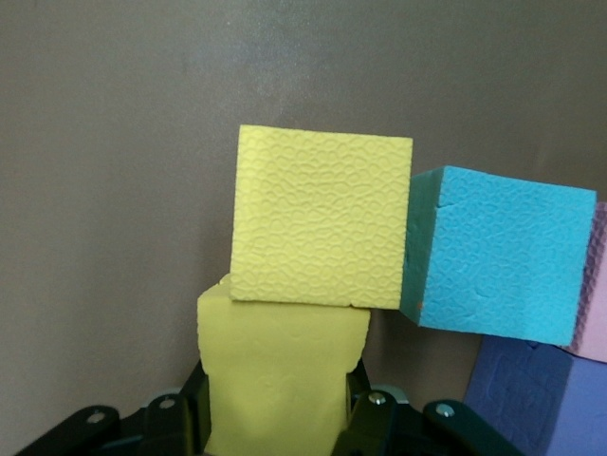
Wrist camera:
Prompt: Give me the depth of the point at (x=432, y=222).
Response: It's roughly 0.126 m from the lens.

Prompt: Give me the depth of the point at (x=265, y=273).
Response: It's roughly 0.121 m from the lens.

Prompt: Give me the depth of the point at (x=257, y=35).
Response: It's roughly 0.183 m from the lens.

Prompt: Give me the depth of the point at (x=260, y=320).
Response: It's roughly 0.123 m from the lens.

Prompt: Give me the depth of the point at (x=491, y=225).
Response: It's roughly 0.125 m from the lens.

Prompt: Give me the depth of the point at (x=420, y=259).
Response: It's roughly 0.131 m from the lens.

